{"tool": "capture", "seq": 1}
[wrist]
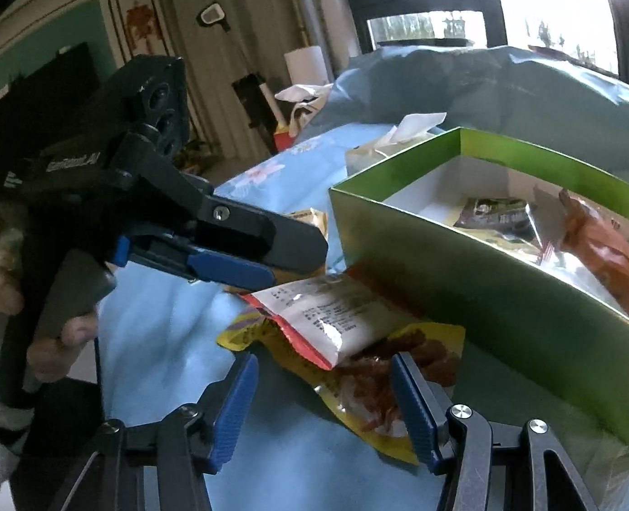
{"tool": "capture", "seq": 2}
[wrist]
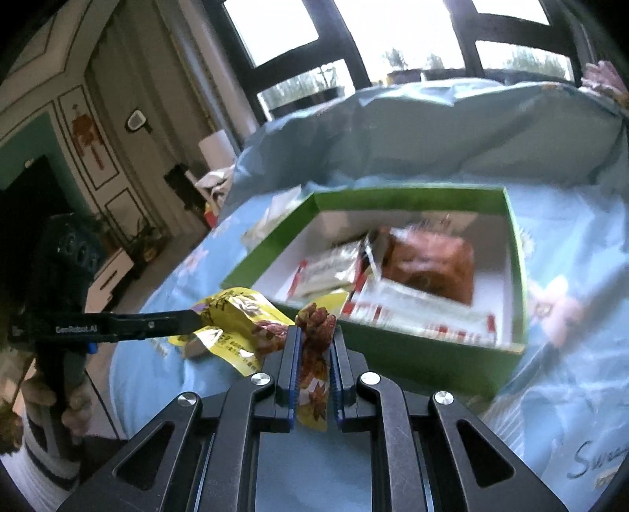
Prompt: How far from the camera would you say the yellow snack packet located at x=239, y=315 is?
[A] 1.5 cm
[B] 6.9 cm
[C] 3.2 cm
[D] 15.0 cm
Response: D

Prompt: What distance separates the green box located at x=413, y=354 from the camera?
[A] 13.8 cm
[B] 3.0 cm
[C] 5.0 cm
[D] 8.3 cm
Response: A

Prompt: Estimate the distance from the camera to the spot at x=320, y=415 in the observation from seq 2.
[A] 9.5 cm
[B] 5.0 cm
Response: A

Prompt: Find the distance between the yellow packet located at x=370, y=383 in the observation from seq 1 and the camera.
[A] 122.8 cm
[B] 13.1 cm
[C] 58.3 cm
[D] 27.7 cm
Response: B

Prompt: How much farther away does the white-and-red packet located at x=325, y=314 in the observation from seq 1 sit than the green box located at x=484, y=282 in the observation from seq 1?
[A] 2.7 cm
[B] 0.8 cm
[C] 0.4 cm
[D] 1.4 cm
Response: A

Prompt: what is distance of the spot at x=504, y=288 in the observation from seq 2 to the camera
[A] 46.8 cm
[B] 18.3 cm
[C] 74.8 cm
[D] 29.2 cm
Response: B

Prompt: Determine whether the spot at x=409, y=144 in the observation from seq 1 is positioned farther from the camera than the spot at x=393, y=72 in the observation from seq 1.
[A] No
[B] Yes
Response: A

